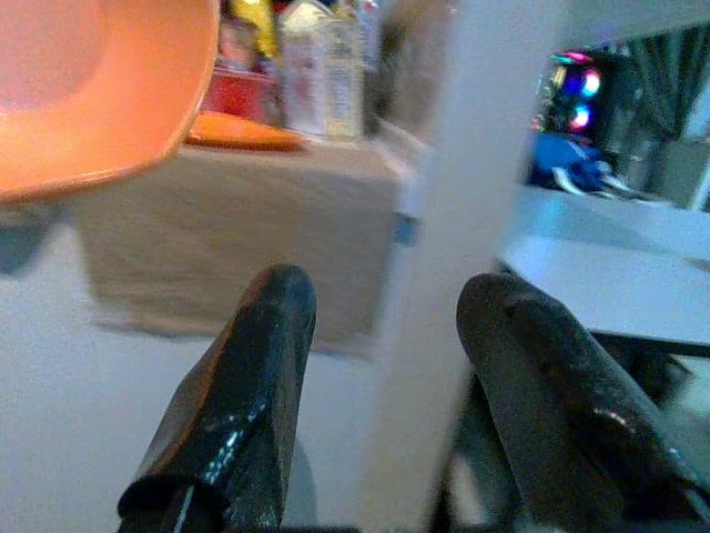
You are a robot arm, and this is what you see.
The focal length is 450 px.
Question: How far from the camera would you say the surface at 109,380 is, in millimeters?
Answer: 502 mm

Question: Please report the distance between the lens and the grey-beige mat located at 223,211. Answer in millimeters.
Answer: 404 mm

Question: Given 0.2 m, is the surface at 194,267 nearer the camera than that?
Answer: no

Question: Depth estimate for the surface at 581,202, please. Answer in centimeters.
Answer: 84.9 cm

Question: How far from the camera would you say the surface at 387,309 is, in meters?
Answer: 0.454 m

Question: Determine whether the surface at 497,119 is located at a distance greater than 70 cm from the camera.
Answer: no

